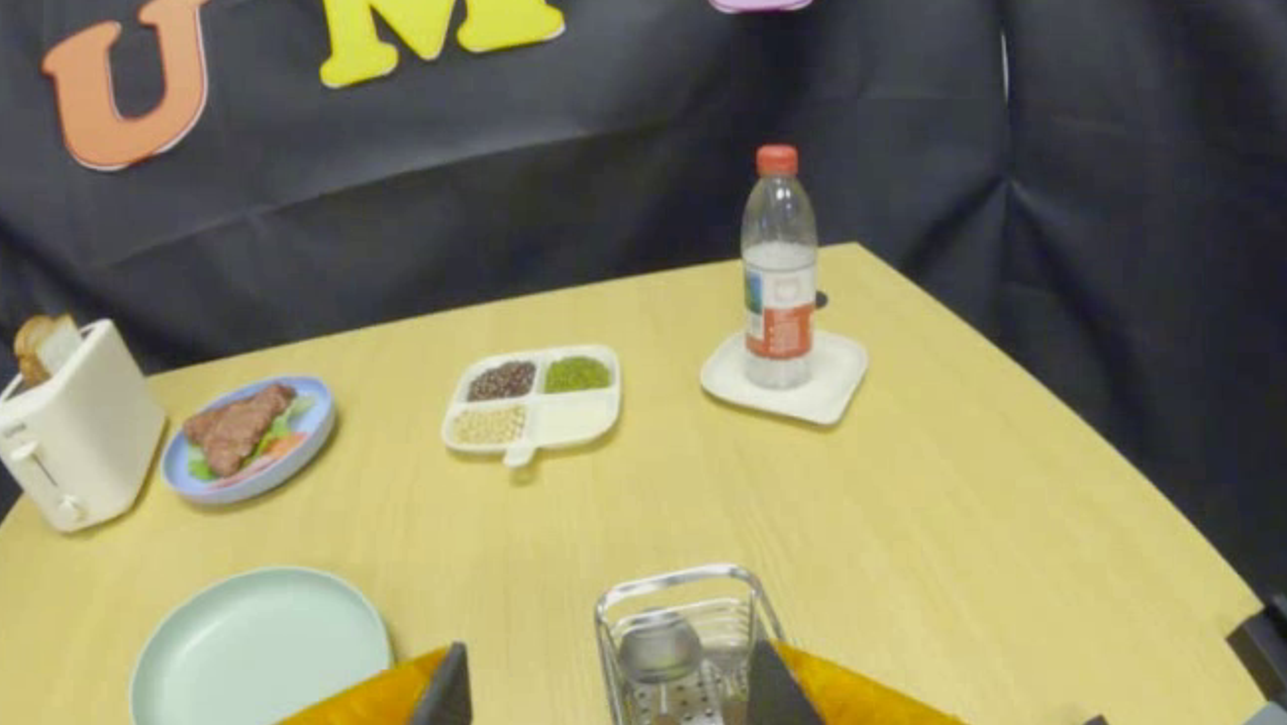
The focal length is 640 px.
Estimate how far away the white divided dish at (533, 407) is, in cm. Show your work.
Actual size ≈ 16.5 cm
Edge pixels: (443, 420), (622, 394)
Size in the image = sqrt((622 - 443)^2 + (420 - 394)^2) = 181 px
Depth = focal length * actual size / size in the image = 640 * 16.5 / 181 = 58.3 cm
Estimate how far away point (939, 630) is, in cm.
31.0
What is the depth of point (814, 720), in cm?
10.1
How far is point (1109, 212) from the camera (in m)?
0.670
